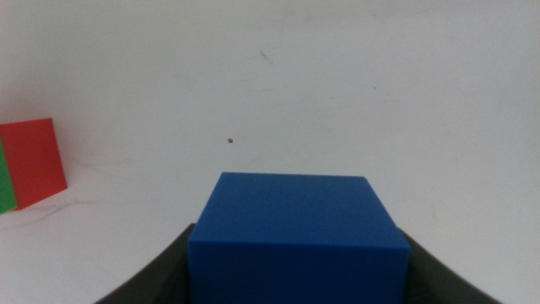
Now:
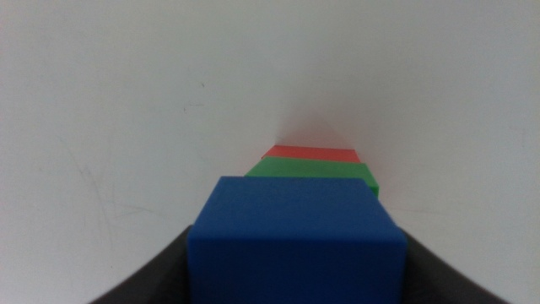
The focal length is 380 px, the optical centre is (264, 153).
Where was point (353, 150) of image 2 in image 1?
[51, 120]
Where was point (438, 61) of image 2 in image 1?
[106, 30]
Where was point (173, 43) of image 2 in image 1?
out of view
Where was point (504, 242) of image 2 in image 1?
[199, 179]
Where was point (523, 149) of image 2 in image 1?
[194, 96]
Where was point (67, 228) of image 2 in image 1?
out of view
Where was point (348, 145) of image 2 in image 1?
[47, 116]
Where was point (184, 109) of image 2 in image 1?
out of view
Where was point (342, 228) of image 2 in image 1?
on the gripper
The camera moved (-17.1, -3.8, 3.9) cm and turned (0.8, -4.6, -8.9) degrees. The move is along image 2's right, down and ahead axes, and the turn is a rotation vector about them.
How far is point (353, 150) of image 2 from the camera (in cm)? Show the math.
In image 1: (51, 120)
Lens distortion: small
Without the rotation = (51, 120) rotated by (-0.8, 4.6, 8.9) degrees = (96, 98)
Parallax in x = 96 - 353 = -257 px
Pixels from centre = 96 - 264 = -168 px
Depth = (focal length * move right - pixels from centre * move ahead) / parallax = (380 * (-17.1) - (-168) * 3.9) / (-257) = (-6498 - (-655.2)) / (-257) = -5842.8 / (-257) = 22.7 cm
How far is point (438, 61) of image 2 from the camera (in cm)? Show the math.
In image 1: (106, 30)
Lens distortion: small
Without the rotation = (106, 30) rotated by (-0.8, 4.6, 8.9) degrees = (161, 19)
Parallax in x = 161 - 438 = -277 px
Pixels from centre = 161 - 264 = -103 px
Depth = (focal length * move right - pixels from centre * move ahead) / parallax = (380 * (-17.1) - (-103) * 3.9) / (-277) = (-6498 - (-401.7)) / (-277) = -6096.3 / (-277) = 22.0 cm
